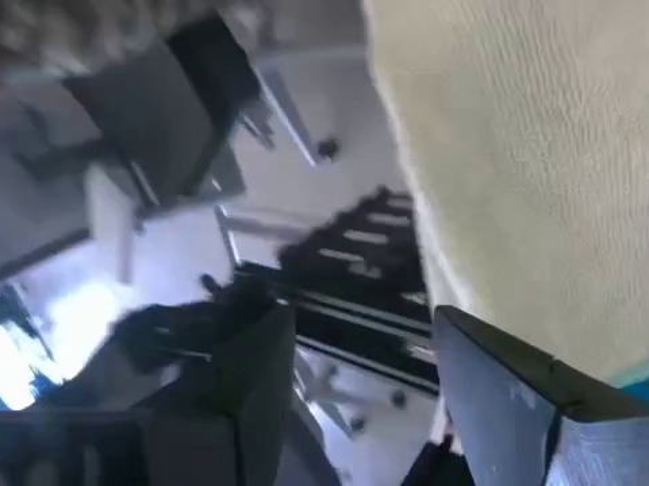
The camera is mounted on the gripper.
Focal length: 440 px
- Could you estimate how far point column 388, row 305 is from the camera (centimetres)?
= 34.4
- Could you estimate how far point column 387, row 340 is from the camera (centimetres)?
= 34.9
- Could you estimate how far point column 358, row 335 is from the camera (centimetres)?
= 36.7
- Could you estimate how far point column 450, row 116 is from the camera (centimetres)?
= 14.9
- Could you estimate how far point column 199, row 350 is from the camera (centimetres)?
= 36.1
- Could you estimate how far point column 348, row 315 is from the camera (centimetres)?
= 36.6
